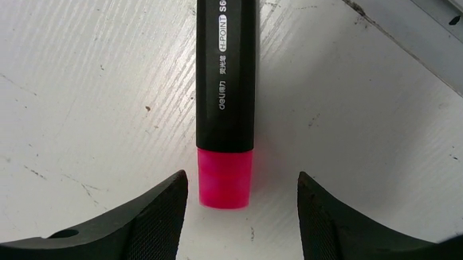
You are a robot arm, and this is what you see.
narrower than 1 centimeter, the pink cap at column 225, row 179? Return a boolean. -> False
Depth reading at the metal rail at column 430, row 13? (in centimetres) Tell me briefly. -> That's 13.7 centimeters.
